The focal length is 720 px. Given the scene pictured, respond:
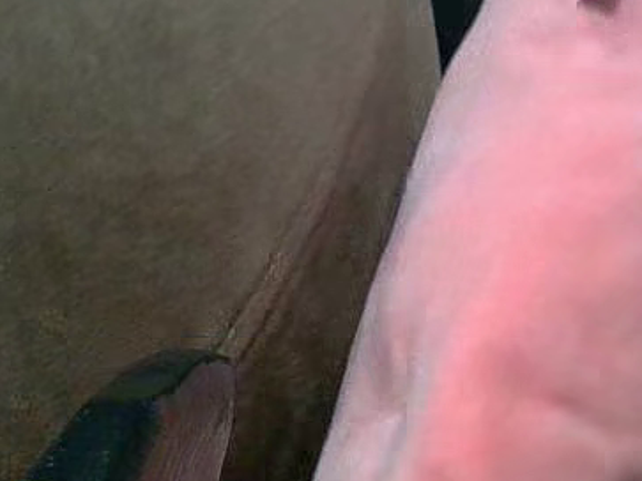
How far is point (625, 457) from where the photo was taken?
0.427 feet

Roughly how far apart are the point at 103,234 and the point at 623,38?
0.431ft

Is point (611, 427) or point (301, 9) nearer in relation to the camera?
point (611, 427)

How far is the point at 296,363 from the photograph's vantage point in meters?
0.184

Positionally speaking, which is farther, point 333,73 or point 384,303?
point 333,73

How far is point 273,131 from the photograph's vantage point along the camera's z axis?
198 millimetres

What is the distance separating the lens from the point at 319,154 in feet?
0.662

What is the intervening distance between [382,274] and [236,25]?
8.3 cm

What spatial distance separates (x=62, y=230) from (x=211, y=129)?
4.5 cm

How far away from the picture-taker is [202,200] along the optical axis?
0.596 ft

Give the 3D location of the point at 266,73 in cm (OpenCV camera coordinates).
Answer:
(-1.4, -4.5, 20.4)

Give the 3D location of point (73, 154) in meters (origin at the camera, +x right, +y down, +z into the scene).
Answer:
(-0.057, -0.019, 0.179)

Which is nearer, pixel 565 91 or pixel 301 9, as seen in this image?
pixel 565 91

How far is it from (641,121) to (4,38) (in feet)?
0.511

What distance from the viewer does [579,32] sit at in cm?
17.8

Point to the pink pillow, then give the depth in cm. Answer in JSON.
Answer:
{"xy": [584, 328], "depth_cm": 13.7}

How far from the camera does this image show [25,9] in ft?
0.657

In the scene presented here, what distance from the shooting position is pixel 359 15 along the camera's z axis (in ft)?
0.768
